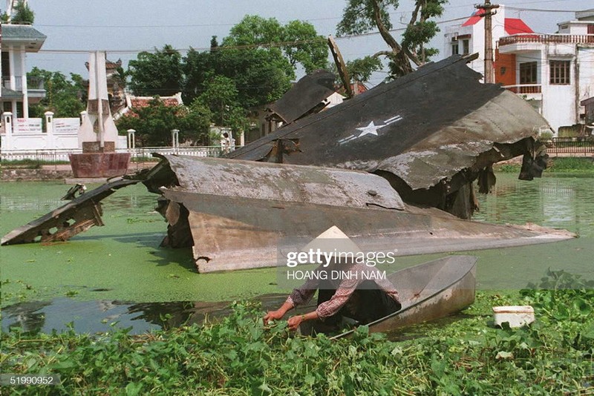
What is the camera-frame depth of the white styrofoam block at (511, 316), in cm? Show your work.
Edges: (493, 317), (535, 315)
True span across the line of sight ≈ 36.1 cm
Span in the image = sqrt((535 - 493)^2 + (317 - 315)^2) = 42 px
Focal length ≈ 750 px
Distance = focal length * true span / span in the image = 750 * 36.1 / 42 = 644.6 cm
